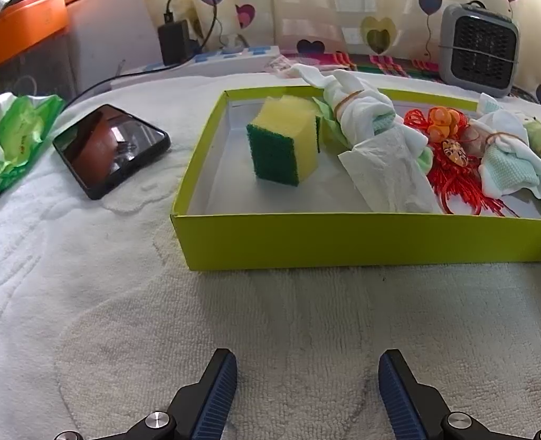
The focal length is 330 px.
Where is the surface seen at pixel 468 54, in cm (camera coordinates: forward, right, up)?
(34.4, 25.6, 24.1)

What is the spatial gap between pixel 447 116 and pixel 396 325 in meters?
0.147

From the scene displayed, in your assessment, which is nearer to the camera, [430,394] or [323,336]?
[430,394]

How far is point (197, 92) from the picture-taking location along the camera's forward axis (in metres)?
0.342

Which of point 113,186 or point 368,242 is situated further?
point 113,186

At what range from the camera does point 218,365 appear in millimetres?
99

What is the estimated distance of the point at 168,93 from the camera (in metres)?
0.353

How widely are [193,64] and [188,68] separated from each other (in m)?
0.011

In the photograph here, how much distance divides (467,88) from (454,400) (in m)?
0.430

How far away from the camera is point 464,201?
16.9 cm

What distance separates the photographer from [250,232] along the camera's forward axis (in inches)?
5.13

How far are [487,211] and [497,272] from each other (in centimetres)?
4.5

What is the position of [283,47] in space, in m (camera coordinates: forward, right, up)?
(0.499, 0.014, 0.295)

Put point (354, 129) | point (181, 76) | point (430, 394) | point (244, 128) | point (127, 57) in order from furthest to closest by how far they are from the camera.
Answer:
point (127, 57) → point (181, 76) → point (244, 128) → point (354, 129) → point (430, 394)

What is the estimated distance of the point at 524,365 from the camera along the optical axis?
3.86 inches

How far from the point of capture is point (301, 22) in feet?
1.516

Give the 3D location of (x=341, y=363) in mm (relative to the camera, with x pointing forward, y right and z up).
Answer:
(113, 26, -54)

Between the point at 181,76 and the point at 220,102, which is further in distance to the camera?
the point at 181,76

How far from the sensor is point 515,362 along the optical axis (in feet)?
0.329

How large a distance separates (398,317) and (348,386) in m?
0.039

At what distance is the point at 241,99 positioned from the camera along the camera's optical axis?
23.7cm

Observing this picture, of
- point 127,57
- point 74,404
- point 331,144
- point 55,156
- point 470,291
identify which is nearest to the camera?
point 74,404

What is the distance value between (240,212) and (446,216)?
0.343 feet
